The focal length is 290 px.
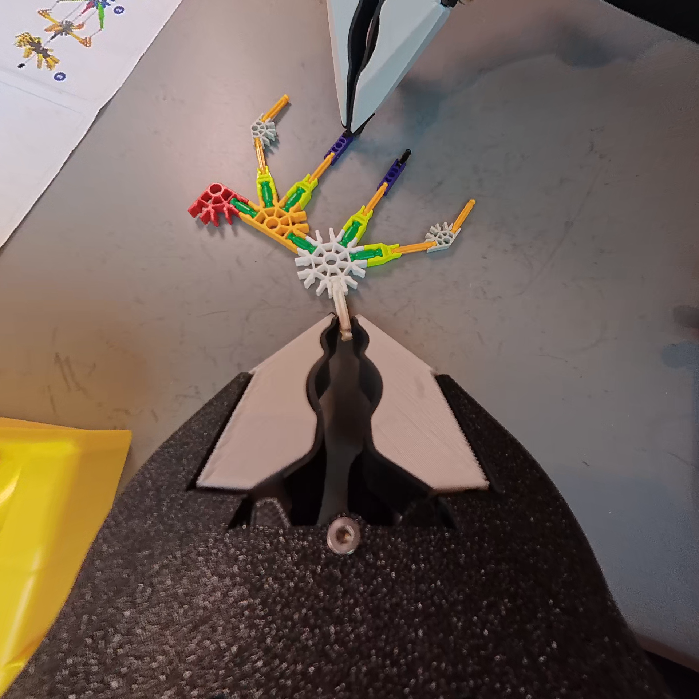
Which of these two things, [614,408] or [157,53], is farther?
[157,53]

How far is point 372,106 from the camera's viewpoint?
0.156 meters

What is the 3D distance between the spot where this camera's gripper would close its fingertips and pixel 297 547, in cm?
11.3

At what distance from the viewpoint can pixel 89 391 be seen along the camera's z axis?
14.6 cm

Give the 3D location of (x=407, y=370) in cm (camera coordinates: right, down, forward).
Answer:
(2.0, 0.7, 9.9)

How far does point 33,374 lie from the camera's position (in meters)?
0.147

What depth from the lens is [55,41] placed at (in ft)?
0.610

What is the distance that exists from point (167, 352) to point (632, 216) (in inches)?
10.64

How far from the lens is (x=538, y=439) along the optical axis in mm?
145

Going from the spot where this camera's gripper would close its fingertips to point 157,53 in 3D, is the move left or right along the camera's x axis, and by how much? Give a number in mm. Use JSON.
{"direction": "left", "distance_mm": 122}

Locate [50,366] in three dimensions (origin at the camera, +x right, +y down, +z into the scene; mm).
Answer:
(-150, 9, 148)

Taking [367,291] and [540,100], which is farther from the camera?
[540,100]

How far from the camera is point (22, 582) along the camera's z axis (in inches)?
3.36

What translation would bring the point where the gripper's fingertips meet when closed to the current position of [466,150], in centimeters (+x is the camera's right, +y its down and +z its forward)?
(7.1, -10.6, 2.5)

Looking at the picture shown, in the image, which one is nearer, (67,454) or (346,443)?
(67,454)

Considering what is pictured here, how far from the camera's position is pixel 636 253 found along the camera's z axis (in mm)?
166

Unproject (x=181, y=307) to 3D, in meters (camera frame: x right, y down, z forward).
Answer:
(-0.089, -0.022, 0.155)

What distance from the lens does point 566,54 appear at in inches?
7.57

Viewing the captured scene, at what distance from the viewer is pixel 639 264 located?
16.4 cm

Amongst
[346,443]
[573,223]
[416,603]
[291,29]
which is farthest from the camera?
[291,29]

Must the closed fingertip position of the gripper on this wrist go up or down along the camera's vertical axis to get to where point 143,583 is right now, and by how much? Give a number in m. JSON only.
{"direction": "down", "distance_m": 0.053}

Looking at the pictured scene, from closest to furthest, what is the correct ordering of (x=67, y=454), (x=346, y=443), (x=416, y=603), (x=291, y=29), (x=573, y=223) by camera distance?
(x=416, y=603), (x=67, y=454), (x=346, y=443), (x=573, y=223), (x=291, y=29)

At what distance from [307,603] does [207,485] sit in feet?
0.107

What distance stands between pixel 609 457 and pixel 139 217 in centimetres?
27.7

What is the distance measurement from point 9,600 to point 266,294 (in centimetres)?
13.6

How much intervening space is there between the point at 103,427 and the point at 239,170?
0.511 feet

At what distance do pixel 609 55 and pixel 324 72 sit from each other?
187 mm
